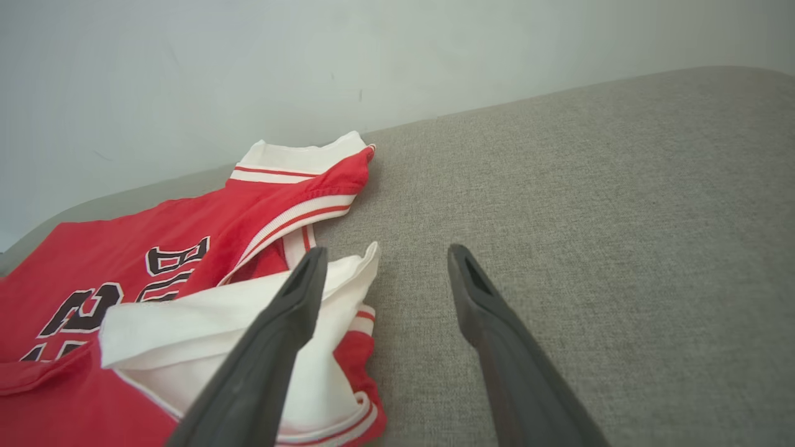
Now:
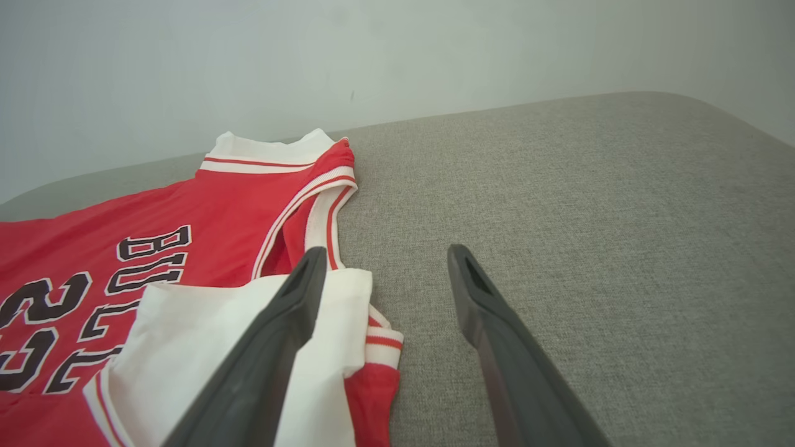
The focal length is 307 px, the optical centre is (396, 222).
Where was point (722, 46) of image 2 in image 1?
out of view
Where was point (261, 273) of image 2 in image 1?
hidden
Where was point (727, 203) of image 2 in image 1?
out of view
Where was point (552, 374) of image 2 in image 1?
on the gripper
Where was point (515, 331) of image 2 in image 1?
on the gripper
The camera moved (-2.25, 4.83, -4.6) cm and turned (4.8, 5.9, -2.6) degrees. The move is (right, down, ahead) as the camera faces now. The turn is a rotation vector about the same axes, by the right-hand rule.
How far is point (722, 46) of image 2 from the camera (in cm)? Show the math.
Same point in image 1: out of view, so can't triangulate
Depth by eye ≈ 41.5 cm
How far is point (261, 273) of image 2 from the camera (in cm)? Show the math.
Same point in image 1: hidden, so can't triangulate
Depth by eye ≈ 18.3 cm
